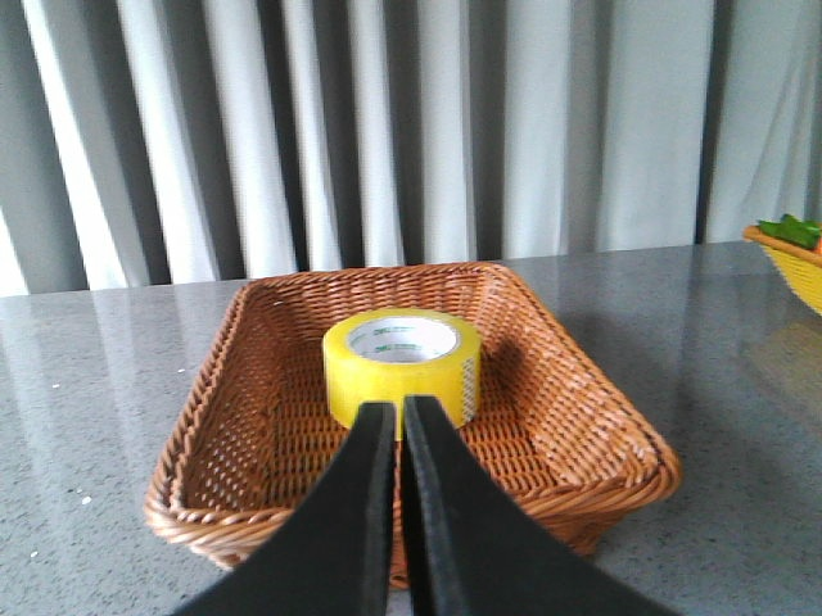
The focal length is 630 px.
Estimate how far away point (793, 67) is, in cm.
76.4
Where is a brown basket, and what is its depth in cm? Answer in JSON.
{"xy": [560, 439], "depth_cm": 37.8}
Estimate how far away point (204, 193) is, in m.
0.75
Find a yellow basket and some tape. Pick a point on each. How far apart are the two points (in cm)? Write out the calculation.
Yellow basket: at (798, 263), depth ≈ 58.6 cm
Tape: at (389, 353), depth ≈ 48.4 cm
Gap in the image plane ≈ 38.0 cm
Depth gap = 58.6 − 48.4 = 10.2 cm
Straight-line distance = √(gap in the image plane² + depth gap²) = √(38.0² + 10.2²) = 39.3 cm
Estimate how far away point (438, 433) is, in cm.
9.5
